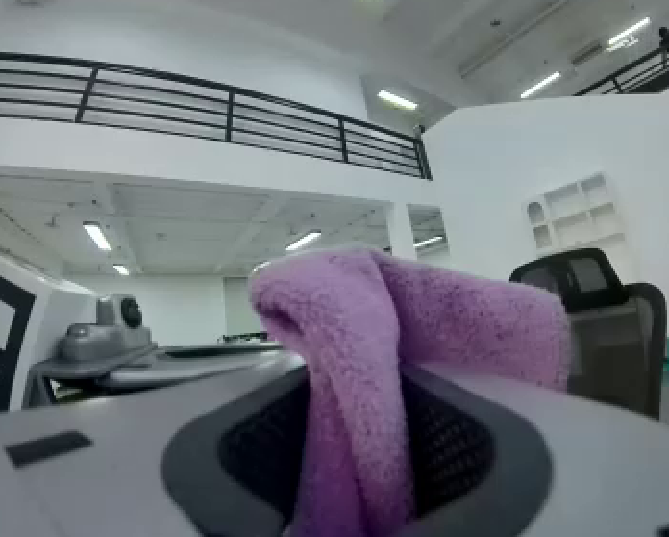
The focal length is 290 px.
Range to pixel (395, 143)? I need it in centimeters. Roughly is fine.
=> It's 406 centimeters away.
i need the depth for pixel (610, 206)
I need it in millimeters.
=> I'd estimate 2003 millimeters.
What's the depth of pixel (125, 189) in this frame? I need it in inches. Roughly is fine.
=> Somewhere near 109 inches.
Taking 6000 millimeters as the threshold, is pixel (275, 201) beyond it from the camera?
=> no
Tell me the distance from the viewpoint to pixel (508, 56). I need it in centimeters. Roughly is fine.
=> Depth: 468 centimeters.
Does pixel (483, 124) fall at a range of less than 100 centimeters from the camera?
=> no
